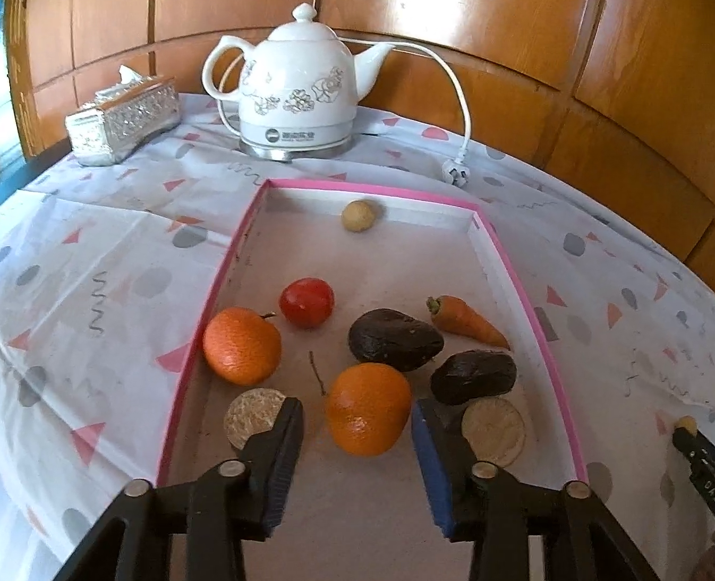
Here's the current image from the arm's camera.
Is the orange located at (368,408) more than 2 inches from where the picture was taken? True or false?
true

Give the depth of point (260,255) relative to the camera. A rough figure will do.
Point (260,255) lies at roughly 9 inches from the camera.

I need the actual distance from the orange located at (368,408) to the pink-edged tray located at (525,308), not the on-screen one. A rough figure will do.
In the real scene, the orange located at (368,408) and the pink-edged tray located at (525,308) are separated by 5 inches, point to point.

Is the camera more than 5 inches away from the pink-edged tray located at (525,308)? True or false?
true

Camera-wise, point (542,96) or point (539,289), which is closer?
Comparing point (542,96) with point (539,289), the nearer to the camera is point (539,289).

